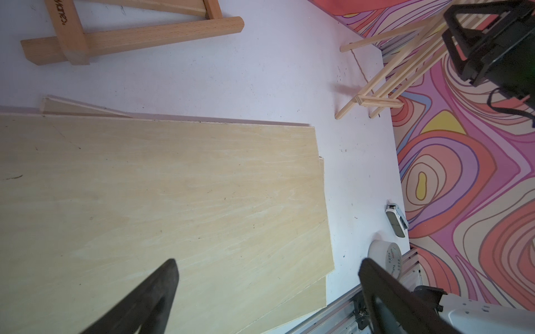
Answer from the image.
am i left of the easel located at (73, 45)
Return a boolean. false
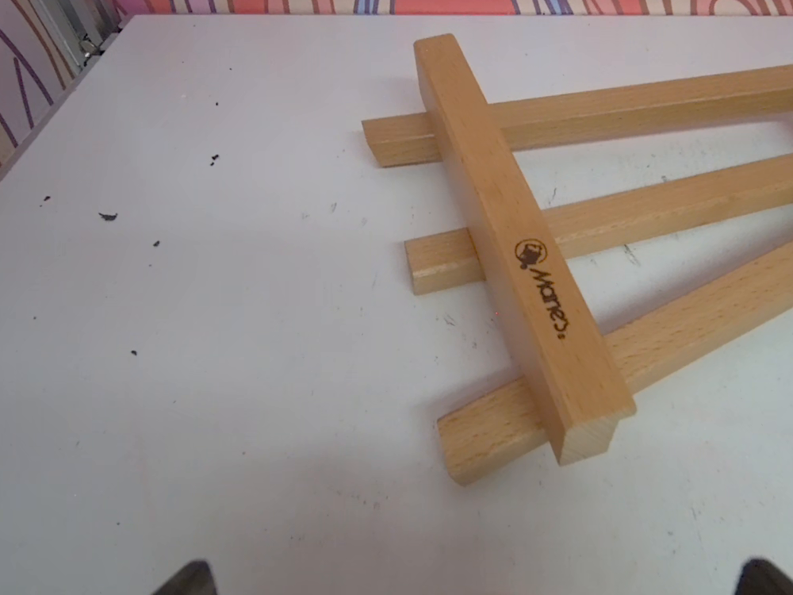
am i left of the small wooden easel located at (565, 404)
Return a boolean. true
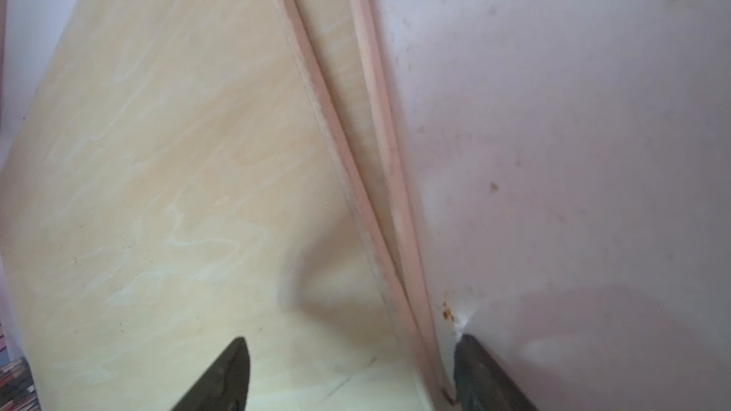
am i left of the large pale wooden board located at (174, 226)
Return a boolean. false
